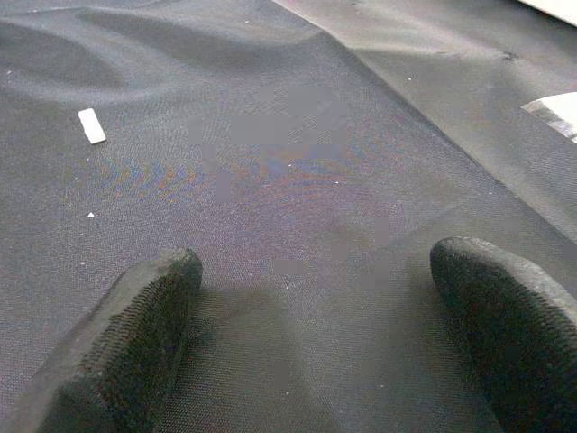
- From where this photo was taken, how far away is the spot at pixel (508, 388)?
- 0.071 meters
- Which is nearer in depth, the spot at pixel (210, 121) or the spot at pixel (389, 357)?
- the spot at pixel (389, 357)
- Can you tell me whether the spot at pixel (403, 314) or the spot at pixel (316, 107) is closer to the camera?
- the spot at pixel (403, 314)
- When you look at this picture and think about how far things are from the camera, which would you say is nearer, the spot at pixel (203, 420) or the spot at pixel (351, 221)?
- the spot at pixel (203, 420)
